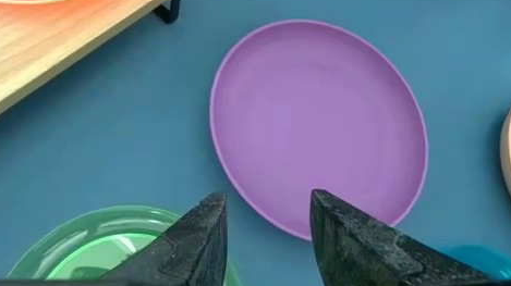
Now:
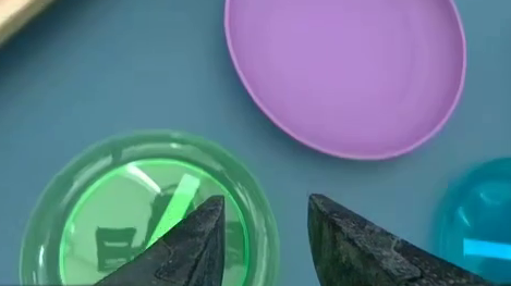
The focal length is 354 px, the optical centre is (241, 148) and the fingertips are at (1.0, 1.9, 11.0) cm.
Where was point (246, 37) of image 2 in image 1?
[229, 123]
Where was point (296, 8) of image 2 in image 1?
[277, 98]
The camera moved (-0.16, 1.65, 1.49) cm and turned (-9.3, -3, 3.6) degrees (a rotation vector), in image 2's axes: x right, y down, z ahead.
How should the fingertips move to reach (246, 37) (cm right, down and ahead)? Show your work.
In image 1: (229, 123)
Lens distortion: small
Without the rotation = (229, 123) rotated by (9.3, 3, -3.6) degrees = (244, 64)
Parallax in y = 64 - 37 = 27 px
Pixels from centre = 64 - 148 = -84 px
Depth = (focal length · move down - pixels from centre · move ahead) / parallax = (354 · 1.65 - (-84) · 1.49) / 27 = (584.1 - (-125.16)) / 27 = 709.26 / 27 = 26.3 cm
Right of the camera = (x - centre x) · depth / focal length = (246 - 241) · 26.3 / 354 = 0.4 cm
Down from the camera = (y - centre y) · depth / focal length = (37 - 148) · 26.3 / 354 = -8.2 cm
Offset = (right, down, depth) - fingertips = (0.4, -8.2, 26.3) - (1.0, 1.9, 11.0) = (-0.6, -10.1, 15.3) cm
Between the fingers? no
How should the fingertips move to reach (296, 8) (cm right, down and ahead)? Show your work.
In image 1: (277, 98)
Lens distortion: small, but the point shifts too little to triangulate reliably
Depth ≈ 27.9 cm
Right of the camera = (x - centre x) · depth / focal length = (296 - 241) · 27.9 / 354 = 4.3 cm
Down from the camera = (y - centre y) · depth / focal length = (8 - 148) · 27.9 / 354 = -11.0 cm
Offset = (right, down, depth) - fingertips = (4.3, -11.0, 27.9) - (1.0, 1.9, 11.0) = (3.3, -12.9, 16.9) cm
Between the fingers? no
